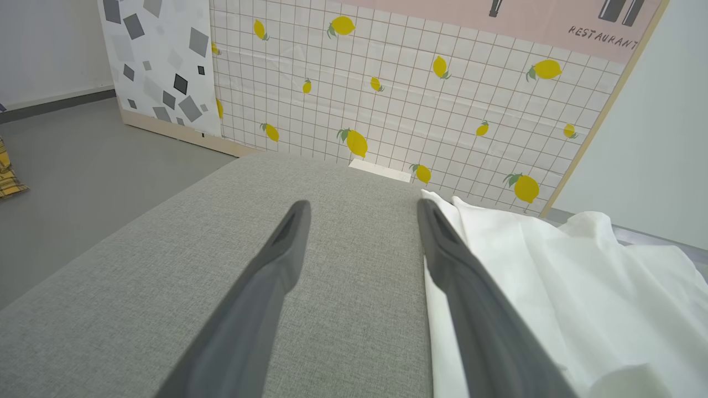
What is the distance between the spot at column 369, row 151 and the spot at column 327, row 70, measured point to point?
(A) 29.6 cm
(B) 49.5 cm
(A) 29.6 cm
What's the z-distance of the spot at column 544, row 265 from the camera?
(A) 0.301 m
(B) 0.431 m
(A) 0.301 m
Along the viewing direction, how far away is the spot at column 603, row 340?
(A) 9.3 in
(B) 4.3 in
(A) 9.3 in
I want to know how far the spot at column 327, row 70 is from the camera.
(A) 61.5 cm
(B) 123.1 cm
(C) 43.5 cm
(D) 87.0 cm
(D) 87.0 cm
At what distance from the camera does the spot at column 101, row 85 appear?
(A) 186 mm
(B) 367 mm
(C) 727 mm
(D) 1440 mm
(D) 1440 mm
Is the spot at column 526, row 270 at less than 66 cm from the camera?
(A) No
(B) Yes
(B) Yes
